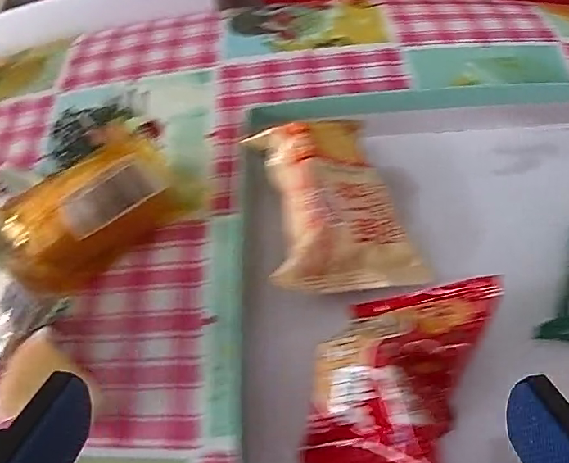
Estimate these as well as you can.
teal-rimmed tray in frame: yes
